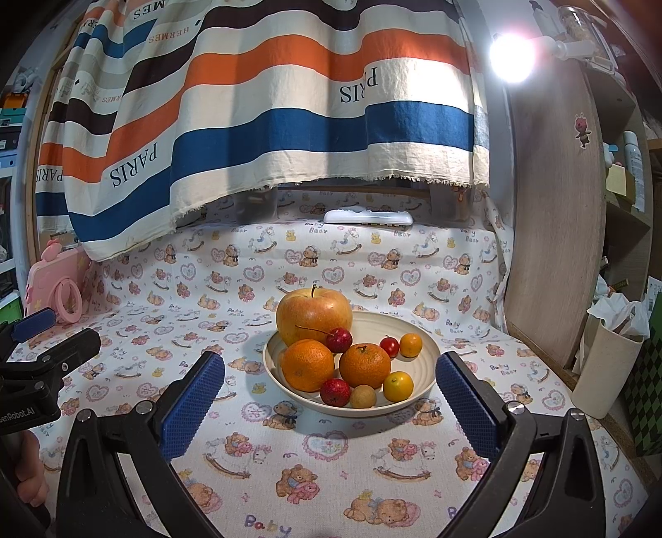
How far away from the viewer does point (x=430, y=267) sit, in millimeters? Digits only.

411

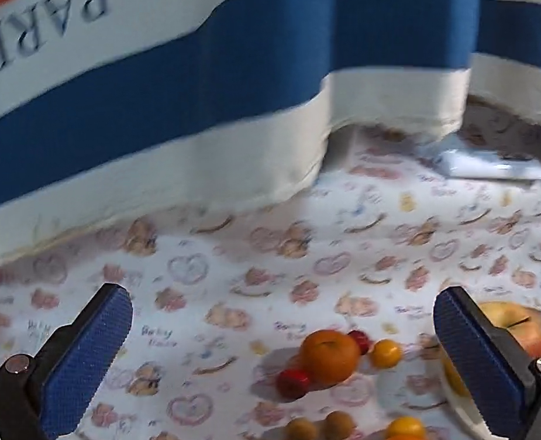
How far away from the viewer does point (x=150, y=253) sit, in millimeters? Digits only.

301

